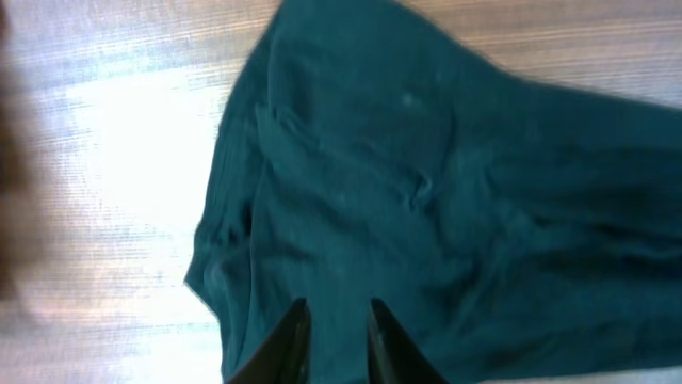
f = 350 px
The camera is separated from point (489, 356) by 20 cm.
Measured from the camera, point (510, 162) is 19 cm away.
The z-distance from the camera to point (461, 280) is 19 cm.
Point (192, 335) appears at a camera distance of 20 cm.
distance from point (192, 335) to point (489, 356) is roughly 17 cm
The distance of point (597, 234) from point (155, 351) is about 26 cm.
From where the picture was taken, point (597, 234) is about 19 cm away.
